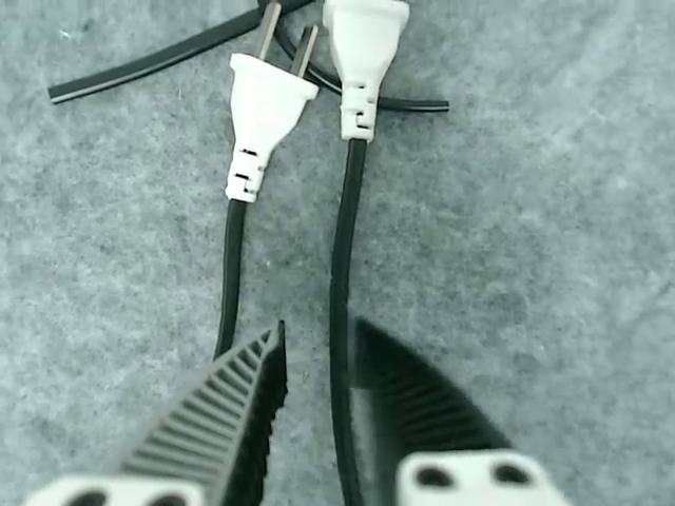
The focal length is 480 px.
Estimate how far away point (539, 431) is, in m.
0.128
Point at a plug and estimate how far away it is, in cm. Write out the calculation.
Pixel: (266, 111)
Opposite edges: (231, 100), (306, 103)
Span in pixels = sqrt((306 - 231)^2 + (103 - 100)^2) = 75 px
True span: about 1.8 cm
Depth = focal length * true span / span in pixels = 480 * 1.8 / 75 = 11.5 cm
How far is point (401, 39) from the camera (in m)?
0.116
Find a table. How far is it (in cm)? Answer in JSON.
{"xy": [548, 274], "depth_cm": 12.5}
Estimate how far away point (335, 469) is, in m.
0.126
